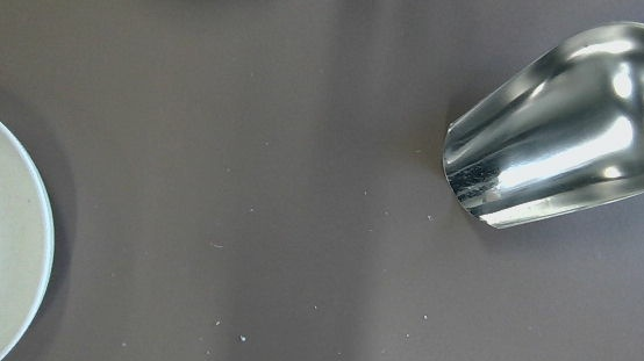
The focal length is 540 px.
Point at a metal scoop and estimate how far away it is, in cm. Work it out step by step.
Position in the image: (582, 125)
Opposite edges: (575, 35), (620, 199)
Apparent size = √((620 − 575)² + (199 − 35)²) = 170 px
Physical size ≈ 9.8 cm
Depth = focal length × physical size / apparent size = 540 × 9.8 / 170 = 31.1 cm
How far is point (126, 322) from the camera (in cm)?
35.1
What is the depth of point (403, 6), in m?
0.346
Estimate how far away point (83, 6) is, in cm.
36.1
